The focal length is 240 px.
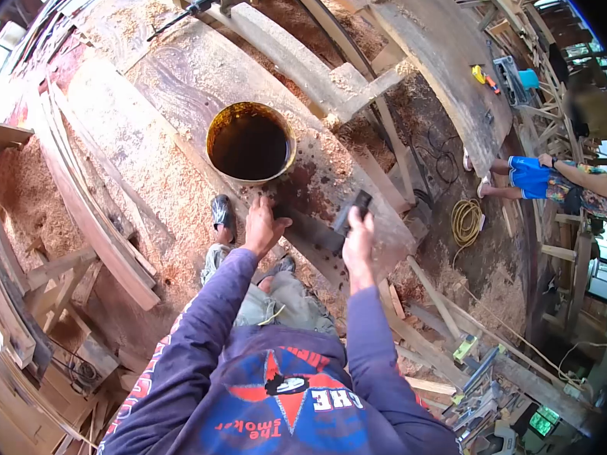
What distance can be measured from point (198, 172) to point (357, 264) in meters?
1.076

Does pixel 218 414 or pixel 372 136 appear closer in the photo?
pixel 218 414

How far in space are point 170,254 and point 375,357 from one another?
1.237m

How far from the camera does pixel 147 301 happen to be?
116.3 cm

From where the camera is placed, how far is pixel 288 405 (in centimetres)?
23.2

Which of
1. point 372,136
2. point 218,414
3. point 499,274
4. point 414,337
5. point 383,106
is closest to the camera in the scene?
point 218,414

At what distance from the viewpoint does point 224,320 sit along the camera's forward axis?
352 millimetres

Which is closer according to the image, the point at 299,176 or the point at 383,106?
the point at 299,176

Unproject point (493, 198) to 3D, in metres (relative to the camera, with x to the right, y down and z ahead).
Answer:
(1.914, -0.302, 1.801)

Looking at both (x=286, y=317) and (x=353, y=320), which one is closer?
(x=353, y=320)

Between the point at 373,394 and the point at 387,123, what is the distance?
0.835 metres

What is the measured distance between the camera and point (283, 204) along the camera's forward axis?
0.604m

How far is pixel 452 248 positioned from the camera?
1689 mm

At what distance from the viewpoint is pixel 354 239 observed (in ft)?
1.539

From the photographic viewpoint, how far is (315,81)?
21.74 inches

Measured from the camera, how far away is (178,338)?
0.277 meters

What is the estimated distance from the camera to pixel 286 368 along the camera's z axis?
37.0 cm

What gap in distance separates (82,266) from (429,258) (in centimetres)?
236.2

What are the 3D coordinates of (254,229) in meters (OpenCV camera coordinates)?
(-0.103, 0.004, 0.493)

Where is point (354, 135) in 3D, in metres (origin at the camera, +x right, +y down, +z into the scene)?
(0.304, -0.546, 1.310)

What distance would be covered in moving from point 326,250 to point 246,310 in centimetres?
26.8

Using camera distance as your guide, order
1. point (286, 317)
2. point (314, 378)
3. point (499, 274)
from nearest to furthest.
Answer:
1. point (314, 378)
2. point (286, 317)
3. point (499, 274)

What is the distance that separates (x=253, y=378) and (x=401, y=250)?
57.3 centimetres
